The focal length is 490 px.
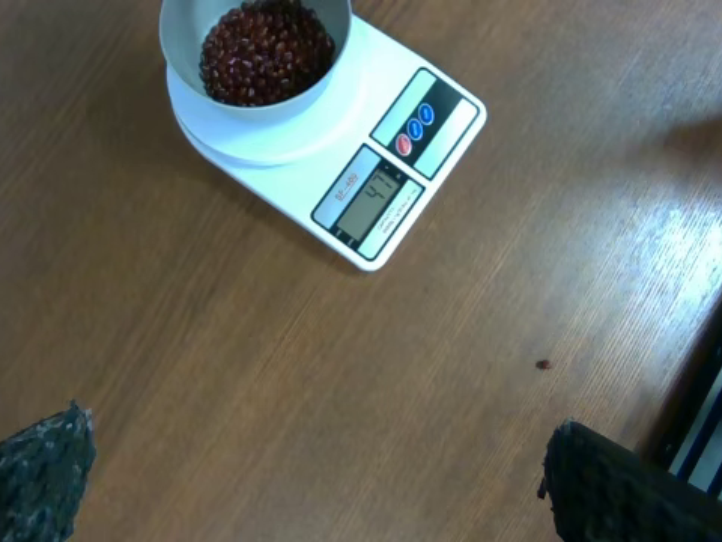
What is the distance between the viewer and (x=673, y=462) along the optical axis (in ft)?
1.083

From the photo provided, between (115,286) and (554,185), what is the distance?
1.110 feet

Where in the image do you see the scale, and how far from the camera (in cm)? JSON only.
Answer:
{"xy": [448, 151], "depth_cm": 36.1}

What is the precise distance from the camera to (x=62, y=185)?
365 mm

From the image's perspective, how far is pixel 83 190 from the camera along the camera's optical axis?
1.198 feet

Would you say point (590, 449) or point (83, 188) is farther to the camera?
point (83, 188)

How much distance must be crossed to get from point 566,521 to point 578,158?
1.110ft

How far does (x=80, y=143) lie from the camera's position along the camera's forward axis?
37.1cm

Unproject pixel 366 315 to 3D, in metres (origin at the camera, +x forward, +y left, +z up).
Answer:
(0.356, -0.003, -0.032)

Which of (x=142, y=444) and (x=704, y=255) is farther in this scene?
(x=704, y=255)

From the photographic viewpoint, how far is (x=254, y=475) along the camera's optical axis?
336 mm

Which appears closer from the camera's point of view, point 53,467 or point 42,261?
point 53,467

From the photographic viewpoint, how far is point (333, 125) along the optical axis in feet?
1.129

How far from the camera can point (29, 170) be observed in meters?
0.367

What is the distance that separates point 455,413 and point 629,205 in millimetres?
202

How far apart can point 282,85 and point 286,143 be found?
0.127 ft

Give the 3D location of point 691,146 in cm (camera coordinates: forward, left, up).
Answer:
(38.4, -24.9, 9.4)

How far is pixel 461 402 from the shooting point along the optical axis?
34.9 cm
